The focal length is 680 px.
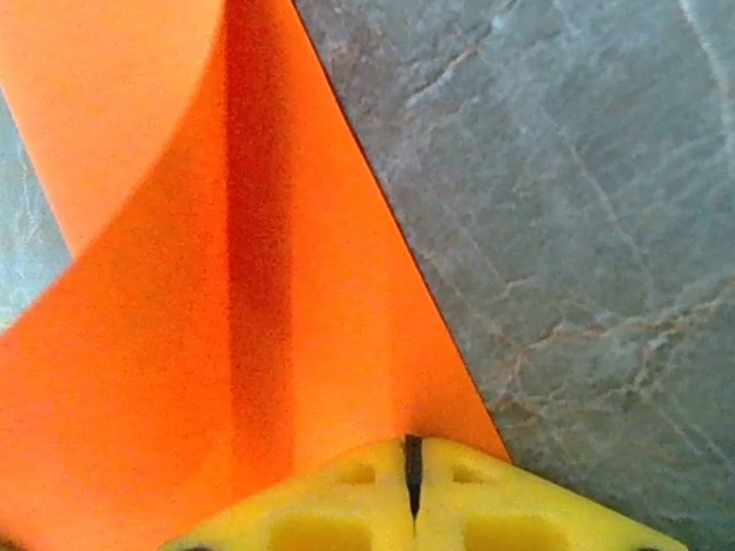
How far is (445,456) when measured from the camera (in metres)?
0.085

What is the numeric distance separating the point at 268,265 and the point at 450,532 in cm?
4.9

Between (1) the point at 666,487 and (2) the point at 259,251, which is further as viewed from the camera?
(2) the point at 259,251

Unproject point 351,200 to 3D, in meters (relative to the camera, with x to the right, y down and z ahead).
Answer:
(-0.002, -0.009, 0.085)

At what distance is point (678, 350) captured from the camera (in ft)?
0.199

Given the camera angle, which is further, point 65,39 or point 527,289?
point 65,39

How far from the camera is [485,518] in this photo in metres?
0.073

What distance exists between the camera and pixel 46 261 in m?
0.193

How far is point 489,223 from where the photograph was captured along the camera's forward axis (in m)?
0.072

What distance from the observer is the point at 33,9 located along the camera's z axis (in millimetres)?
136

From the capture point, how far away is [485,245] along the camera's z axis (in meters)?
0.073

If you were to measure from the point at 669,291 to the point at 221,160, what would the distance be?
0.066 m

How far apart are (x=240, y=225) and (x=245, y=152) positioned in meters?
0.013

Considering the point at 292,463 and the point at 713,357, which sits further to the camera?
the point at 292,463

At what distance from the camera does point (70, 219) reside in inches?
6.52

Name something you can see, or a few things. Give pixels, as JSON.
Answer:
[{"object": "paper", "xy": [190, 259]}]

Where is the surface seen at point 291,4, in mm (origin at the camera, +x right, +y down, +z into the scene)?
(-9, -33, 81)
